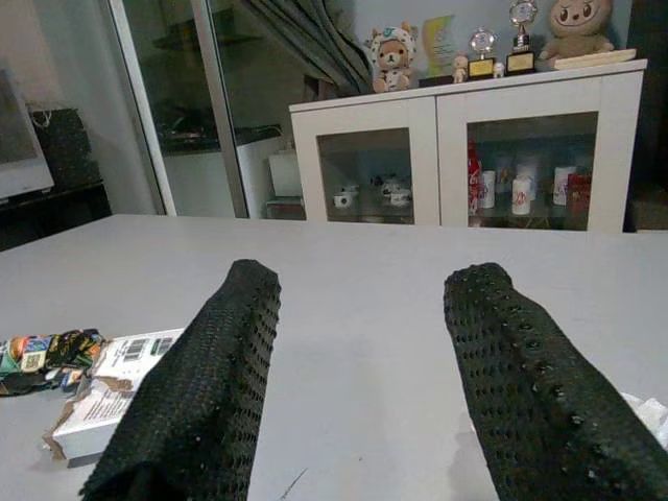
<question>Please report the distance between the lens and point (352, 37). (Unit: centimeters) Format: JSON</question>
<answer>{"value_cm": 126.6}</answer>
<question>Please report the distance between the lens and point (13, 362). (Unit: centimeters) Format: JSON</question>
<answer>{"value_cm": 35.3}</answer>
<question>Please report the distance between the lens and point (330, 128). (Unit: centimeters) Format: JSON</question>
<answer>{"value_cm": 103.3}</answer>
<question>Please report the distance between the lens and point (594, 55). (Unit: centimeters) Format: JSON</question>
<answer>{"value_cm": 82.1}</answer>
<question>Please report the distance between the lens and point (469, 203). (Unit: centimeters) Format: JSON</question>
<answer>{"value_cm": 97.4}</answer>
<question>Please report the distance between the lens and point (649, 352). (Unit: centimeters) Format: JSON</question>
<answer>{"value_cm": 29.0}</answer>
